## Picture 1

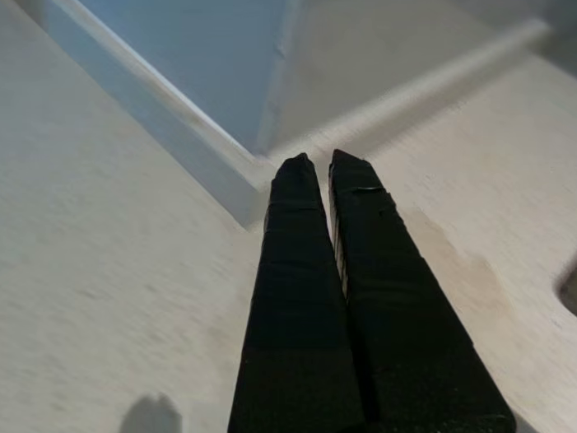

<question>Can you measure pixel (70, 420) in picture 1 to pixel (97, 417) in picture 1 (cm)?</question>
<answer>1.3cm.</answer>
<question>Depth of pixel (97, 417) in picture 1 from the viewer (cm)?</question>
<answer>28.0cm.</answer>
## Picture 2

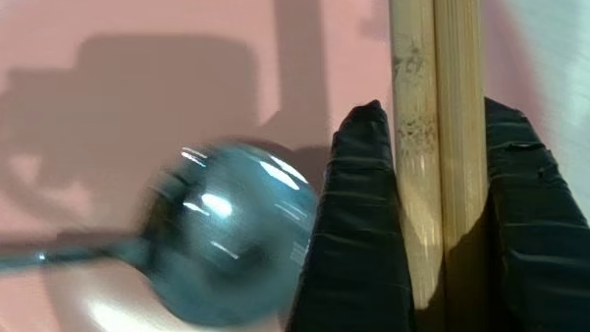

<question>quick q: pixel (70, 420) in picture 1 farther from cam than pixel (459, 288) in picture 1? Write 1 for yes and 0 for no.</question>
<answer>0</answer>
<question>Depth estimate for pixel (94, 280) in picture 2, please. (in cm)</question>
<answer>19.7cm.</answer>
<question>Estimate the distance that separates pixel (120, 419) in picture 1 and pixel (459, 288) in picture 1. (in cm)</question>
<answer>24.4cm.</answer>
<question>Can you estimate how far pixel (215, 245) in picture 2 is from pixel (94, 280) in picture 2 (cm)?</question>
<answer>3.8cm.</answer>
